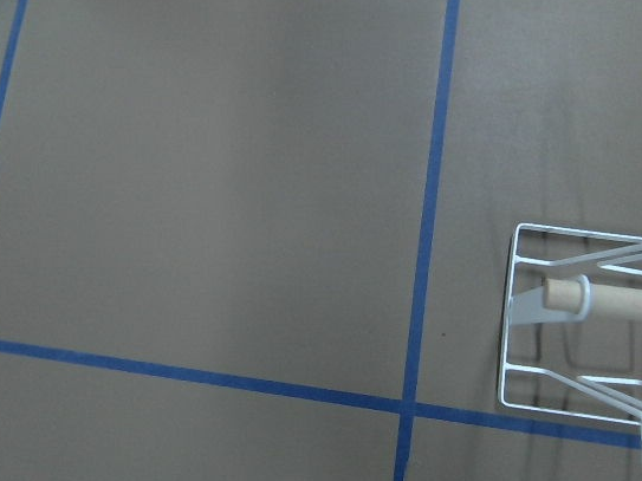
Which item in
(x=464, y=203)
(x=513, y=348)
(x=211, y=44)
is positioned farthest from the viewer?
(x=211, y=44)

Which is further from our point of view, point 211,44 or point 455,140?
point 211,44

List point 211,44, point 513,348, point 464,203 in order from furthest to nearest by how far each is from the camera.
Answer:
point 211,44
point 464,203
point 513,348

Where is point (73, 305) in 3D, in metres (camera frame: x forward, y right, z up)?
(0.447, -0.202, -0.053)

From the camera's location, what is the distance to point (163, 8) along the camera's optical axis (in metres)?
0.495

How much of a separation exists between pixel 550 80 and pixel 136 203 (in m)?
0.347

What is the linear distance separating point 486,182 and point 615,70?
0.435 feet

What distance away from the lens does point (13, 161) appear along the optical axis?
1.591 feet

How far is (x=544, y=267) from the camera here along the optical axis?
395 mm

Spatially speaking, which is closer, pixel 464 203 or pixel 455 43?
pixel 464 203

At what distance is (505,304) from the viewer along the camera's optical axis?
0.393m

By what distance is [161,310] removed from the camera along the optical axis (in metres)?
0.435

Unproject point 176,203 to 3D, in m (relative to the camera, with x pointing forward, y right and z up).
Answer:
(0.452, -0.119, 0.030)

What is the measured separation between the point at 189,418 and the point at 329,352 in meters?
0.117

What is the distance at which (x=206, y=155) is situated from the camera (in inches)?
18.02

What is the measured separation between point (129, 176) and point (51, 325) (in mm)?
138

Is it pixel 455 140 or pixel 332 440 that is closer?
pixel 332 440

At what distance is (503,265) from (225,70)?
281mm

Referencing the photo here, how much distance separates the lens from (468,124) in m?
0.428

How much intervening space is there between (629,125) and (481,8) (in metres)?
0.149

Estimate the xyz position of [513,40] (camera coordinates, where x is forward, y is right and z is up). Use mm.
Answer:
(437, 154, 160)

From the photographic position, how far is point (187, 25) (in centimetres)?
48.7

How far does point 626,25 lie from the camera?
1.397 feet
